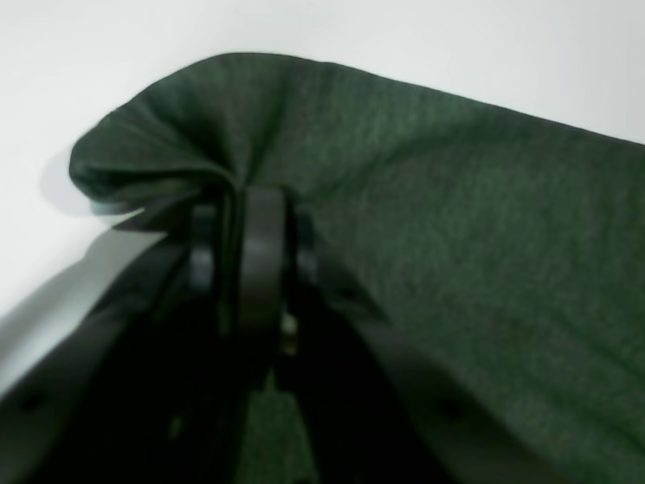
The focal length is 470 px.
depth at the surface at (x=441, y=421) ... 6.4 centimetres.
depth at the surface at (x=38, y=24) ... 11.2 centimetres.
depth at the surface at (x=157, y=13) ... 12.9 centimetres.
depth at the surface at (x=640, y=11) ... 23.5 centimetres.
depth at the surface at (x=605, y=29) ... 22.1 centimetres.
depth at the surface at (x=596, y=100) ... 21.2 centimetres.
